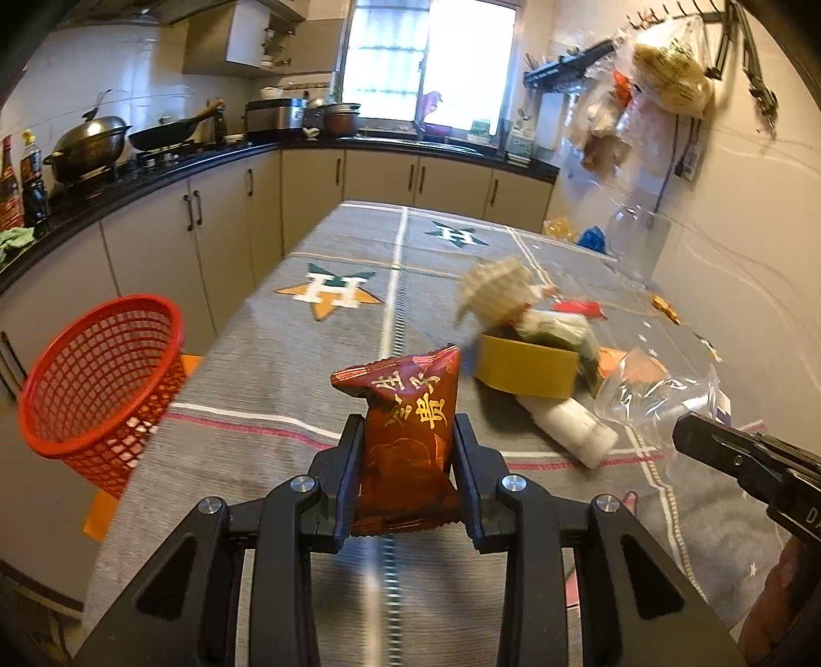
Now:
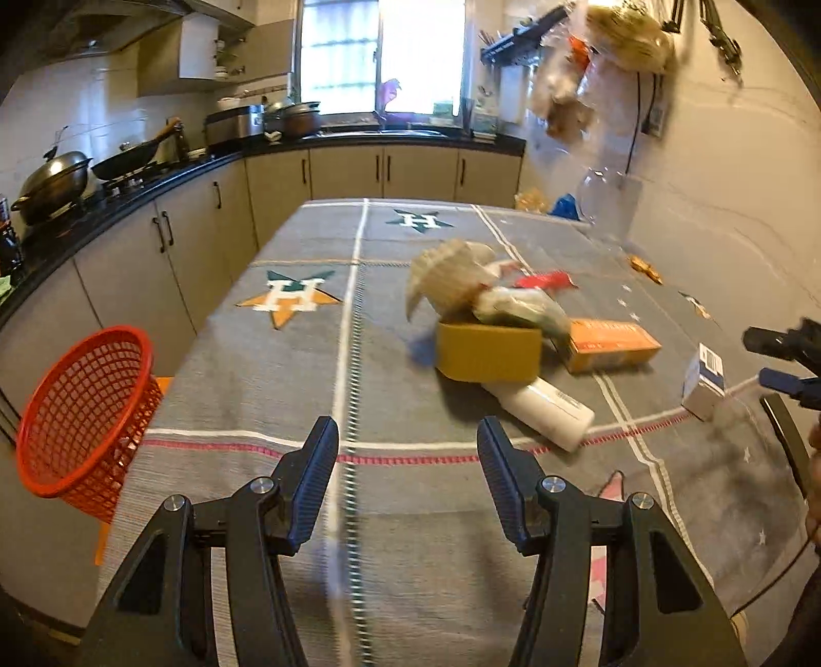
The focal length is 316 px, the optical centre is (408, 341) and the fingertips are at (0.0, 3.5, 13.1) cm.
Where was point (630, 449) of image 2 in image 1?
[643, 473]
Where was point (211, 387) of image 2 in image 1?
[246, 369]
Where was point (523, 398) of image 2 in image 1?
[554, 415]
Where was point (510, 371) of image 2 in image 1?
[546, 388]
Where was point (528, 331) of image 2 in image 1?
[567, 352]
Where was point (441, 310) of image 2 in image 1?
[487, 323]
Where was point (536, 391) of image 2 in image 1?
[566, 410]
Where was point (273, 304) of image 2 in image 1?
[314, 296]
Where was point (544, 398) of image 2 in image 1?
[572, 418]
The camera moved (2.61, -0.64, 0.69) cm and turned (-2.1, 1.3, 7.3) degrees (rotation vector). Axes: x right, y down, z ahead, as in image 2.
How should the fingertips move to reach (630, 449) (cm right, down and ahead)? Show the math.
In image 1: (643, 473)
Lens distortion: too large to triangulate
Depth ≈ 17.5 cm
Right of the camera ≈ 15.9 cm
Down from the camera ≈ 7.8 cm
From the fingertips = (right, down, depth) − fingertips = (15.9, 7.8, 17.5) − (0.0, 3.5, 13.1) = (15.9, 4.3, 4.4) cm
Between the fingers? no
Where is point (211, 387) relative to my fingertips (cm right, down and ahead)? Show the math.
In image 1: (246, 369)
Lens distortion: too large to triangulate
Depth ≈ 19.4 cm
Right of the camera ≈ -14.2 cm
Down from the camera ≈ 3.4 cm
From the fingertips = (right, down, depth) − fingertips = (-14.2, 3.4, 19.4) − (0.0, 3.5, 13.1) = (-14.2, -0.1, 6.3) cm
Between the fingers? no
